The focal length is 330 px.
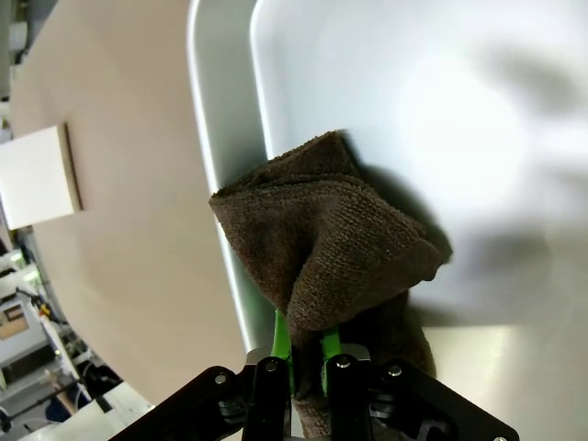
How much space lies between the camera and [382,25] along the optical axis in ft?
0.343

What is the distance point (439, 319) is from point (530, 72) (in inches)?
4.05

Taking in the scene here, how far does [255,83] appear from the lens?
143 millimetres

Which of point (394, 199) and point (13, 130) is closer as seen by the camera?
point (394, 199)

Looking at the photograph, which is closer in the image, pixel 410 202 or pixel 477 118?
pixel 477 118

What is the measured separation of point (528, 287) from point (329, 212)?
0.082 meters

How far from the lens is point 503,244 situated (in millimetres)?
105

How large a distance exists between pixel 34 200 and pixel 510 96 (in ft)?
1.451

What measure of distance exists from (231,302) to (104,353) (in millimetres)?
480

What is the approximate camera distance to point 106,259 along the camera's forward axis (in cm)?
33.5

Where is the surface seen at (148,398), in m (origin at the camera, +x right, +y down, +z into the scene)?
(-0.229, 0.268, 0.446)

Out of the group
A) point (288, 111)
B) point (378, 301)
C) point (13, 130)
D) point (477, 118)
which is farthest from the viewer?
point (13, 130)

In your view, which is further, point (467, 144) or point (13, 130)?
point (13, 130)

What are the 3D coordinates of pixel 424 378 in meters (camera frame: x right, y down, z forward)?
(0.039, 0.045, 0.087)

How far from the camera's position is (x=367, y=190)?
0.110 metres

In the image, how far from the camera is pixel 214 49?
0.429ft

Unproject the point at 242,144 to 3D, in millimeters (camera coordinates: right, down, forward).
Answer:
(-23, -38, 147)

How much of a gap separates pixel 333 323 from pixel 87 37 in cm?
31.8

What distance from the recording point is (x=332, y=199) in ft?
0.369

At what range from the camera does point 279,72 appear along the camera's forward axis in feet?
0.444

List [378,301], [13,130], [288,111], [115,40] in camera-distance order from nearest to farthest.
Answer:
[378,301], [288,111], [115,40], [13,130]

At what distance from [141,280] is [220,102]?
0.711 feet

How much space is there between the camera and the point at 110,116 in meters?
0.238
